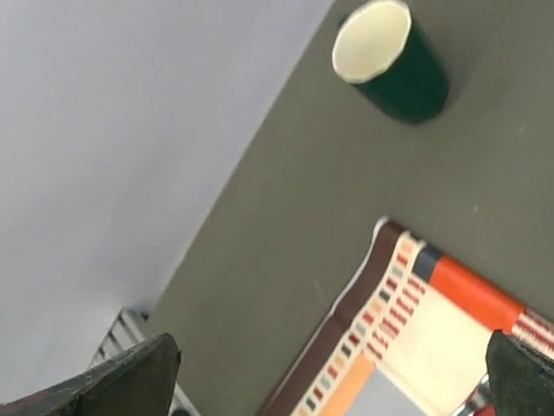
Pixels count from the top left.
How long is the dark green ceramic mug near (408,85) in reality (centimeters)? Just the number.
12.6

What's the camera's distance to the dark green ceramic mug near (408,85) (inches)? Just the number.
19.2

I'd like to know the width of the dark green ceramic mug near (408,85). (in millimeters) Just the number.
79

